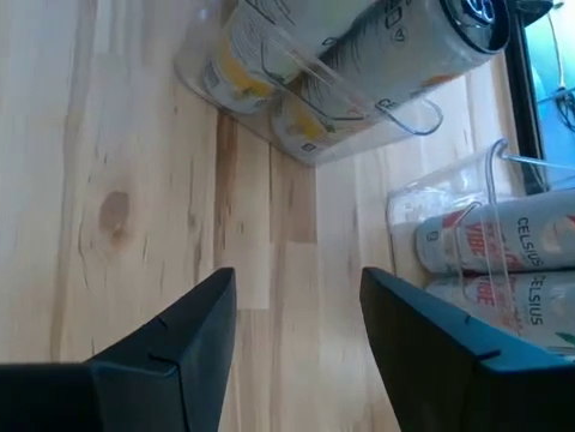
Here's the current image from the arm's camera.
The surface at column 89, row 76 is at a depth of 0.24 m.
The distance from the camera to the surface at column 155, row 125 comes out to 0.26 m.
Between the surface at column 407, row 145 and the surface at column 94, row 171, the one more in the foreground is the surface at column 94, row 171.
Along the camera's viewing axis, the surface at column 385, row 238 is 0.36 m out.
